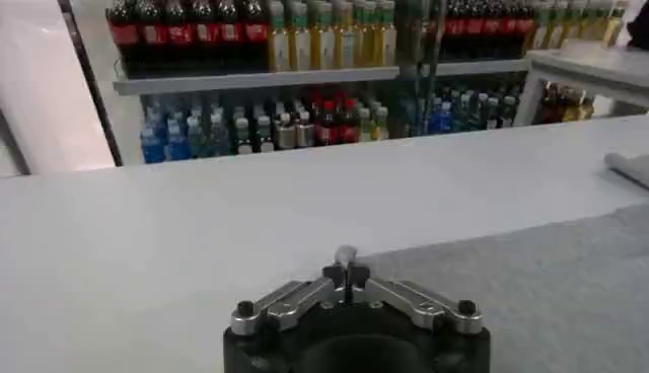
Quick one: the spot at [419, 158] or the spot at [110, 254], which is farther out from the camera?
the spot at [419, 158]
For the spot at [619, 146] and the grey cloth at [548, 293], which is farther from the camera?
the spot at [619, 146]
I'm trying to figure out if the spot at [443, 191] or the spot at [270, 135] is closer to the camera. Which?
the spot at [443, 191]
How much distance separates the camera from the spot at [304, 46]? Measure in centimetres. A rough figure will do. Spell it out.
one hundred five centimetres
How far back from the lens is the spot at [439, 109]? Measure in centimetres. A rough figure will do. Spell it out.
one hundred twenty-eight centimetres
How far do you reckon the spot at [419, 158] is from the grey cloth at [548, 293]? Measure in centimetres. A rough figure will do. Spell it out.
twenty centimetres
